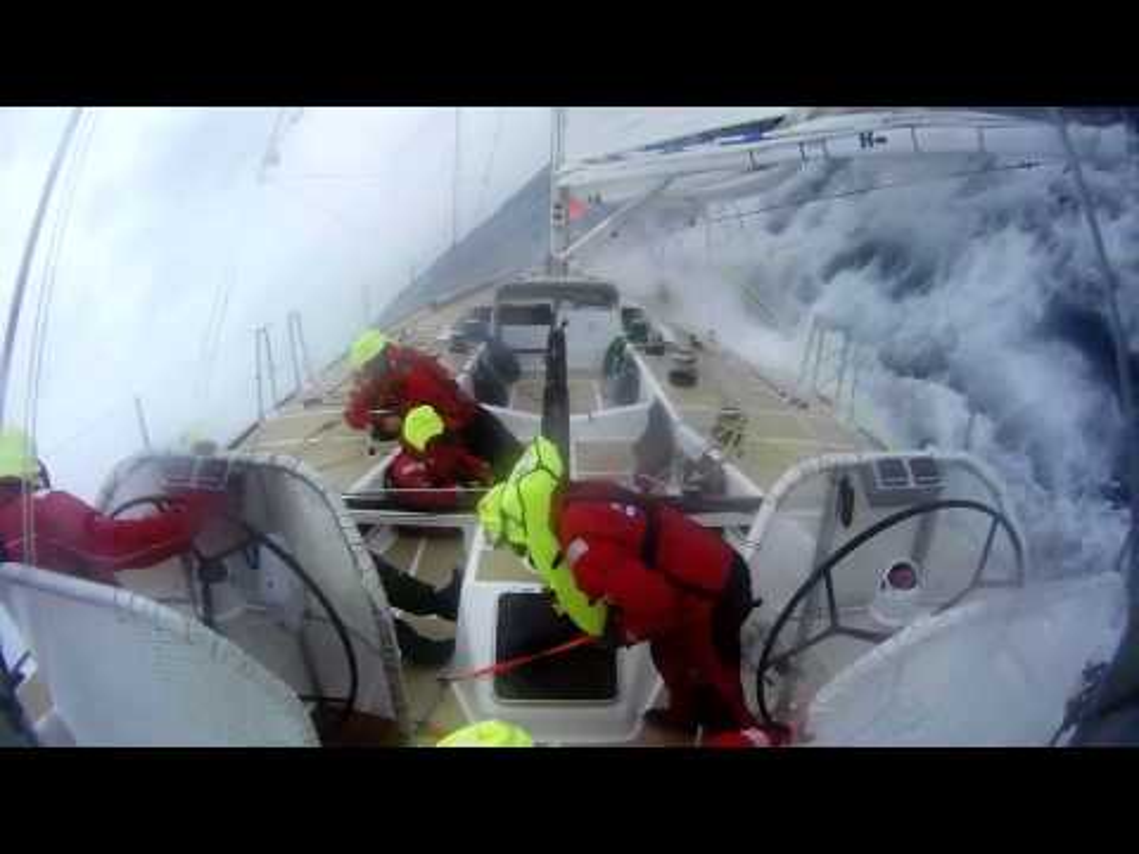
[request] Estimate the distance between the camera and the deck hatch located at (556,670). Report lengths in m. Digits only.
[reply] 3.41
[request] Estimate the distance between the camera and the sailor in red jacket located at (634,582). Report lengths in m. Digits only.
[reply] 2.93
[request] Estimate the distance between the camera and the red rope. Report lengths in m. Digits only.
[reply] 3.39
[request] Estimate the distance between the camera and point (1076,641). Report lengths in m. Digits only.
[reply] 2.64
